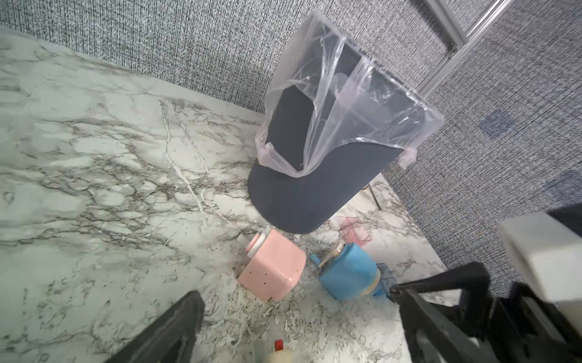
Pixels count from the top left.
Q: What's the depth to the pink pencil sharpener near (269,276), in cm?
A: 24.5 centimetres
Q: State the lateral offset of the shiny bright blue sharpener near (350,274) with respect to the gripper tips. (Unit: cm)
A: Right: 8.2 centimetres
Q: What's the approach-axis offset to the shiny bright blue sharpener near (350,274) from the fingertips, in cm?
A: 16.0 centimetres
Q: gripper to the pink pencil sharpener near (269,276): go left or go right?
A: Left
